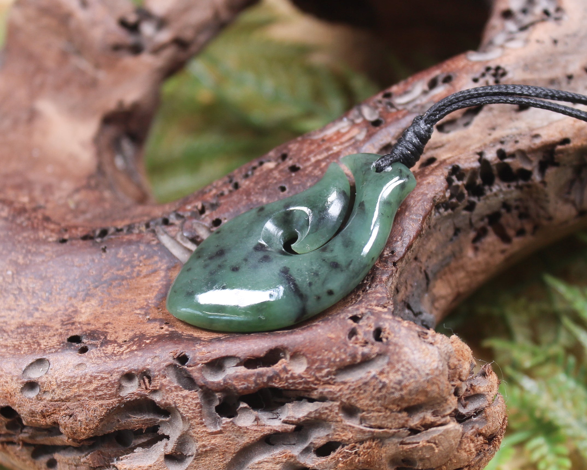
Query: For the log: distance between the greenstone pendant at (292, 252) and the knot on cord at (408, 145) in centimetres? No need to be exact. Format: JSON
Result: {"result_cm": 2}
Query: Work out how far the knot on cord is from the camera's viewpoint. I need it in centimetres. No need to be exact. Format: JSON
Result: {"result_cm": 12}
Query: In this photo, does the greenstone pendant at (292, 252) lie less than 20 centimeters from the point the shot was taken from? Format: JSON
Result: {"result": true}
Query: what is distance of the point at (325, 218) to the camera
I need it in centimetres. No need to be exact. Format: JSON
Result: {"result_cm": 12}
Query: From where this photo was taken, how far away is the point at (545, 96) in centimetres? No need to be exact. Format: JSON
Result: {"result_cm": 12}
Query: distance camera the point at (127, 265)
I need it in centimetres. No need to be exact. Format: JSON
Result: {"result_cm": 13}
